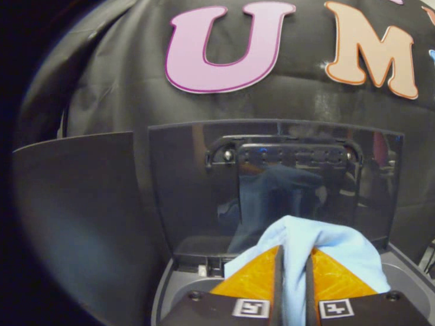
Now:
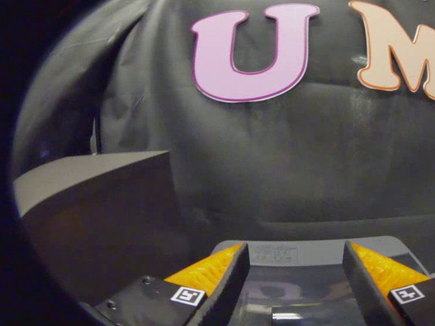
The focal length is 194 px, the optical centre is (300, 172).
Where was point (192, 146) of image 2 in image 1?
[156, 137]
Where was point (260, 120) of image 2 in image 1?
[226, 111]
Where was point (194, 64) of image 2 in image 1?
[168, 55]
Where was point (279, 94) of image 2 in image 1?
[247, 86]
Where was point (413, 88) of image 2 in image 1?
[378, 83]
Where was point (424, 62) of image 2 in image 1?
[390, 60]
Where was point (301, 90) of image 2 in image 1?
[269, 82]
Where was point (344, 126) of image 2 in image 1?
[308, 118]
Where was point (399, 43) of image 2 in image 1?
[367, 42]
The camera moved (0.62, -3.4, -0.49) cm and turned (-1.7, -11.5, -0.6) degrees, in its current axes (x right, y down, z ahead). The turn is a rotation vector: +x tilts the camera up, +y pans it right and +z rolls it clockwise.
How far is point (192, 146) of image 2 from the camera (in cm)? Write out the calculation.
Match in image 1: (156, 137)
Lens distortion: too large to triangulate
Depth by eye ≈ 40.4 cm
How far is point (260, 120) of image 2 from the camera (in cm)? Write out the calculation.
Match in image 1: (226, 111)
Lens distortion: too large to triangulate
Depth by eye ≈ 38.7 cm
